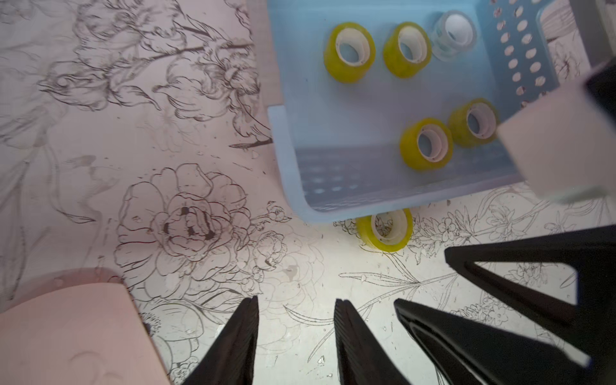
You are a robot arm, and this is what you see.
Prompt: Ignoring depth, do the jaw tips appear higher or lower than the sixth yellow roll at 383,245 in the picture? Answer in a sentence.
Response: The jaw tips are lower in the picture.

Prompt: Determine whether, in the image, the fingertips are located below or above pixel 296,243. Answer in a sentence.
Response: In the image, the fingertips are below pixel 296,243.

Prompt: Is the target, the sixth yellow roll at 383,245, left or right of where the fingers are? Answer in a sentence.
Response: Horizontally, the sixth yellow roll at 383,245 is offset from the gripper to the right.

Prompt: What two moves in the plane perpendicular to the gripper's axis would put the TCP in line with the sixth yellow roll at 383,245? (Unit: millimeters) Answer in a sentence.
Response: The gripper should go 75 millimeters to the right and 40 millimeters down.

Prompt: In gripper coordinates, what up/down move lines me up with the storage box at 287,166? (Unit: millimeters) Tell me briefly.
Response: You'd move 45 millimeters up.

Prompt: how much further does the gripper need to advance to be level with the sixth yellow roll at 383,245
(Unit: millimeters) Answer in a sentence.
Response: The forward distance from the fingertips along the gripper's axis to the sixth yellow roll at 383,245 is 86 millimeters.

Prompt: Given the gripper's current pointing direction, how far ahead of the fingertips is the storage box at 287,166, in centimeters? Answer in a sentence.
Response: Projected onto the approach axis, the distance from the fingertips to the storage box at 287,166 comes to 4.7 centimeters.

